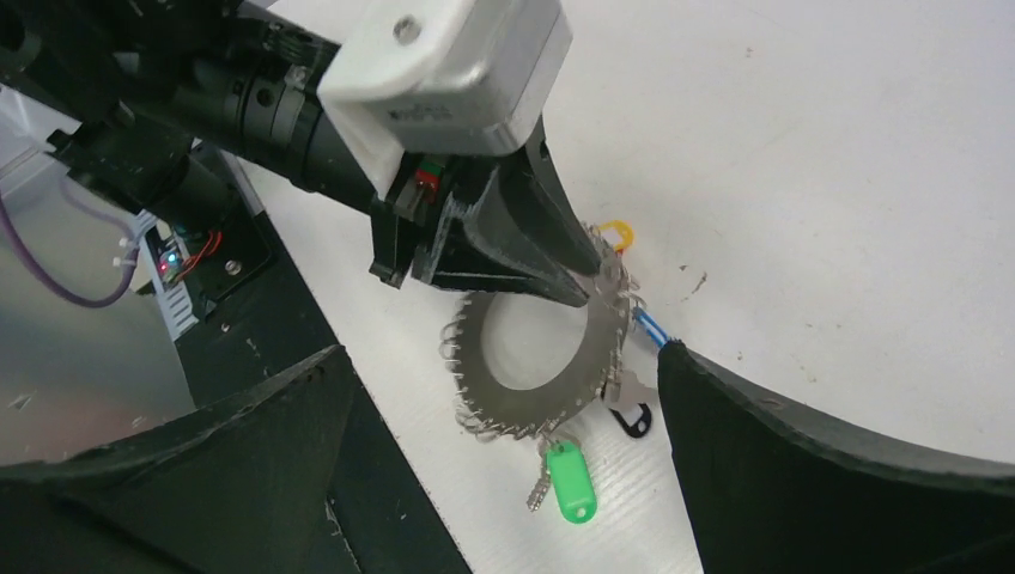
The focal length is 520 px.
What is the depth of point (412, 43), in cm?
11.4
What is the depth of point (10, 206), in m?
0.60
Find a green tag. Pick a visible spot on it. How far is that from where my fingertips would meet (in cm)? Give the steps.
Where the fingertips would meet: at (503, 353), depth ~ 14.9 cm
Green tag: at (565, 460), depth ~ 31.9 cm
Ahead = object depth - fingertip depth = 31.9 - 14.9 = 17.0 cm
Right of the fingertips ~ 3.7 cm
Down from the fingertips ~ 8.7 cm
Distance = sqrt(ahead**2 + right**2 + down**2) = sqrt(17.0**2 + 3.7**2 + 8.7**2) = 19.5 cm
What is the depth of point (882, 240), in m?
0.33
